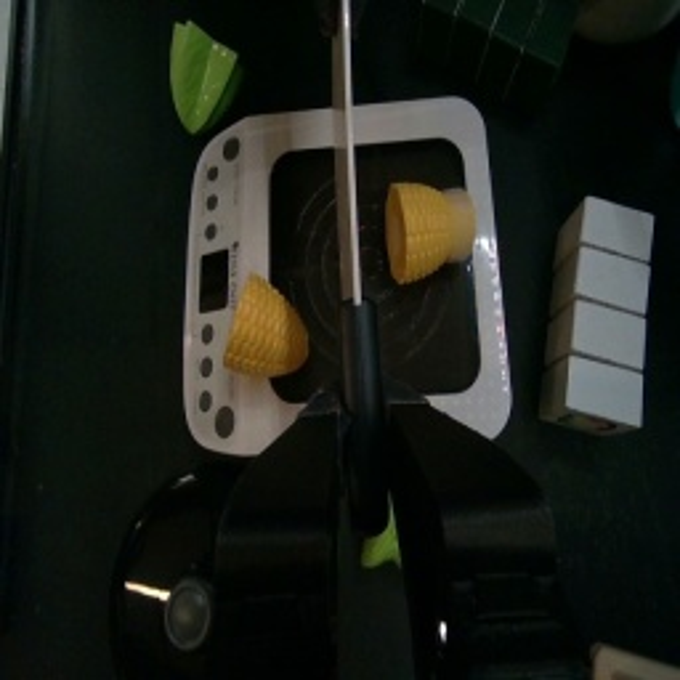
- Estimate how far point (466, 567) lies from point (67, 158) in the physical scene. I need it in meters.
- Around 0.322 m
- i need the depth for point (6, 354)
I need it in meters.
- Around 0.255 m
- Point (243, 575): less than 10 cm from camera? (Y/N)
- Y
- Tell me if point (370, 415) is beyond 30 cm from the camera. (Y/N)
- N
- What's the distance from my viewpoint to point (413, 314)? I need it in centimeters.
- Around 23.6 cm
